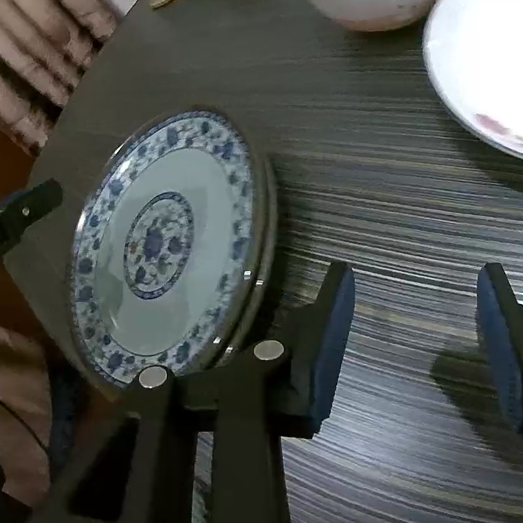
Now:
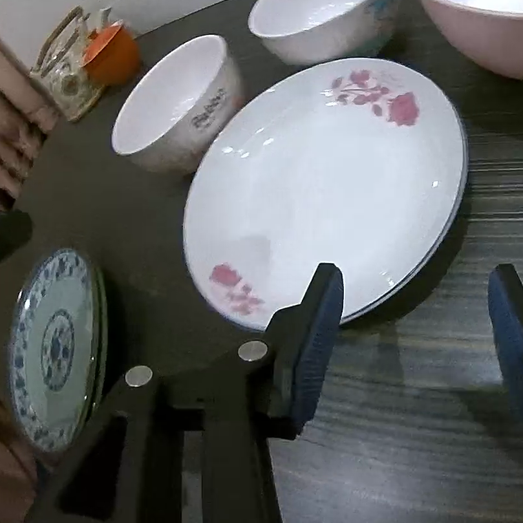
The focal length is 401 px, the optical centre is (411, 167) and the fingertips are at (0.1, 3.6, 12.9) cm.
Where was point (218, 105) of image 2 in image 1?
out of view
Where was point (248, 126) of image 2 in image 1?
out of view
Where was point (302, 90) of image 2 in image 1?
out of view
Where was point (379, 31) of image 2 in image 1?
out of view
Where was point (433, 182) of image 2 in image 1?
out of view
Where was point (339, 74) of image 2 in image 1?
out of view
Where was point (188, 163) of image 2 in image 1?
[407, 13]
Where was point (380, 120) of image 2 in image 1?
out of view
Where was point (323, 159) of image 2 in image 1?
out of view
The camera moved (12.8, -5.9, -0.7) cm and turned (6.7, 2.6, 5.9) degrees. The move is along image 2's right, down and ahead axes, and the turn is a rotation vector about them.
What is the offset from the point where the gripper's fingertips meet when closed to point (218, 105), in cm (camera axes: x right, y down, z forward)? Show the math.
Match in image 1: out of view, so can't triangulate
Depth by eye ≈ 23.6 cm
Right of the camera ≈ -12.5 cm
Down from the camera ≈ -4.0 cm
From the fingertips = (right, down, depth) - fingertips = (-12.5, -4.0, 23.6) - (0.1, 3.6, 12.9) = (-12.6, -7.6, 10.7) cm
Between the fingers? no
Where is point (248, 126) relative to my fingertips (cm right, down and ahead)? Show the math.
Match in image 1: out of view, so can't triangulate
Depth by eye ≈ 24.5 cm
Right of the camera ≈ -10.6 cm
Down from the camera ≈ -2.7 cm
From the fingertips = (right, down, depth) - fingertips = (-10.6, -2.7, 24.5) - (0.1, 3.6, 12.9) = (-10.7, -6.3, 11.6) cm
Between the fingers? no
